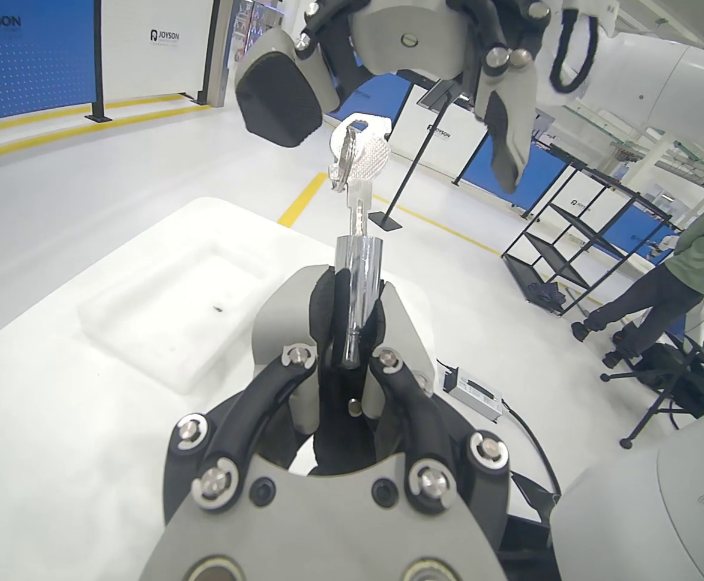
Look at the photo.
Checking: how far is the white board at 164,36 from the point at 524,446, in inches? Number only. 155.2
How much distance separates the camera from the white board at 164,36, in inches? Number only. 87.8
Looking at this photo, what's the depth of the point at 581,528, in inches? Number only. 13.8
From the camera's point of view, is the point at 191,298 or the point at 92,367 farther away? point at 191,298
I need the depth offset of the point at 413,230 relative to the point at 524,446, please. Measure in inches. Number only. 56.0
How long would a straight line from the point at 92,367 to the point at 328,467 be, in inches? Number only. 13.6
